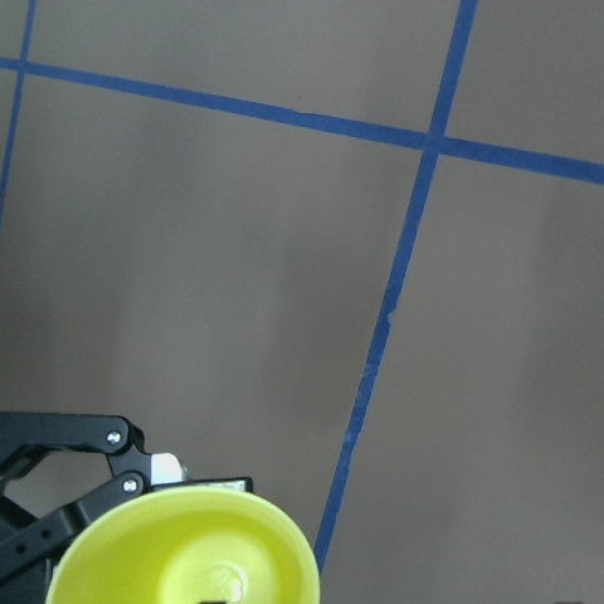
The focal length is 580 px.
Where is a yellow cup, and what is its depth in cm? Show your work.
Position in the image: (185, 544)
Endpoints: (73, 544), (307, 544)
Size in pixels = 307 − 73 = 234 px
Physical size ≈ 7.4 cm
Distance from the camera = focal length × physical size / size in pixels = 580 × 7.4 / 234 = 18.3 cm
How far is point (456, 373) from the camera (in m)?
0.329
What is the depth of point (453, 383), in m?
0.330
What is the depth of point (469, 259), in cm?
32.4
